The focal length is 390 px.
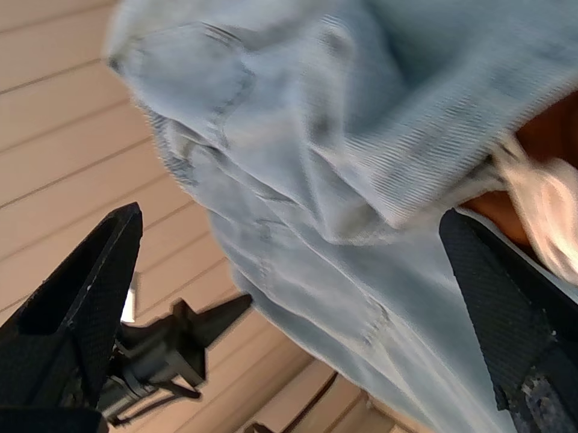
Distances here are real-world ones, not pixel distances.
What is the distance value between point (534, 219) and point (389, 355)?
233 mm

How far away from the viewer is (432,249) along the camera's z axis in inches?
10.82

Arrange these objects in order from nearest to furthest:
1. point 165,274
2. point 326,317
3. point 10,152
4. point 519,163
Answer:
point 519,163
point 326,317
point 10,152
point 165,274

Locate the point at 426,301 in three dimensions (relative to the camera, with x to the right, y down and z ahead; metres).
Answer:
(0.102, 0.064, 0.298)

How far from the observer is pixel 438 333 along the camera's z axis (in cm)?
29.3

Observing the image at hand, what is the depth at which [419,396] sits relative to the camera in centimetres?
37.4

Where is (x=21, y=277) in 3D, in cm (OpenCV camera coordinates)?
(-64.5, 14.7, 88.5)

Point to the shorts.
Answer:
(308, 119)

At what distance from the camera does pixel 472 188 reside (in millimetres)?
220

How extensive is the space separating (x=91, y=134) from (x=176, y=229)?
0.338m

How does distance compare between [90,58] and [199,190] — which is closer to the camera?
[199,190]

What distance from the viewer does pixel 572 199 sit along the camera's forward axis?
183 mm

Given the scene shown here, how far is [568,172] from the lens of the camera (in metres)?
0.182

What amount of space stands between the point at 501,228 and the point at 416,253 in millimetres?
76

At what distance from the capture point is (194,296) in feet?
3.826

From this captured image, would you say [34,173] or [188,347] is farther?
[34,173]

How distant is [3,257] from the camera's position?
0.854 metres

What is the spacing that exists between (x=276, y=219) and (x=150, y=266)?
77.7cm
